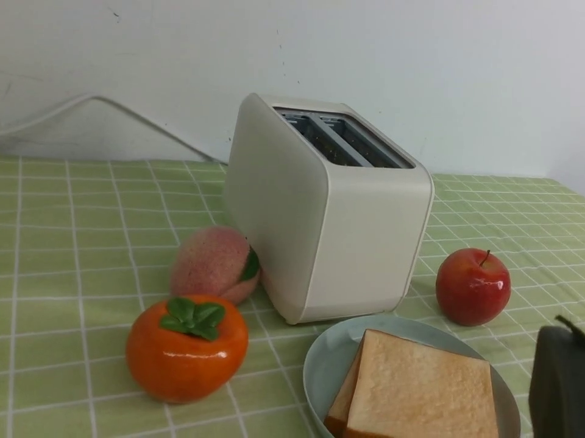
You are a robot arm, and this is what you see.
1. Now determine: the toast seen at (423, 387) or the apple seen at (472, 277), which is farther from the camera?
apple
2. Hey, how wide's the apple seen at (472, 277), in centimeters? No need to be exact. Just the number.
8
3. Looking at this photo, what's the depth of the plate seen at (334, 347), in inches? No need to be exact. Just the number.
19
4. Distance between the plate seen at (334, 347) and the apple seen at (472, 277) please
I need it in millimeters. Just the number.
158
